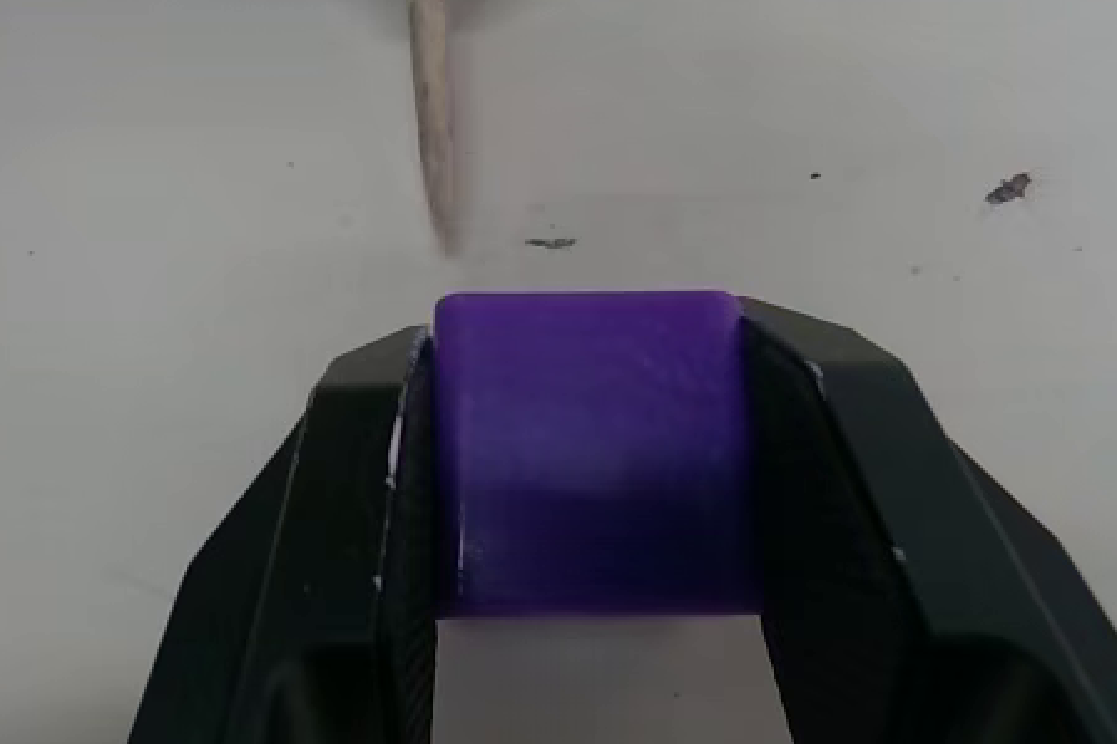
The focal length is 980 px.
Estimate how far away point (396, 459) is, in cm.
7.1
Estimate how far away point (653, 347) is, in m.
0.086
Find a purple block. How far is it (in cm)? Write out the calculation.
Location: (593, 411)
Endpoints: (591, 294), (598, 610)
Size in the image = √((598 - 591)² + (610 - 294)²) = 316 px
Real size ≈ 2.7 cm
Distance from the camera = focal length · real size / size in the image = 980 · 2.7 / 316 = 8.4 cm
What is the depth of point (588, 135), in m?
0.126
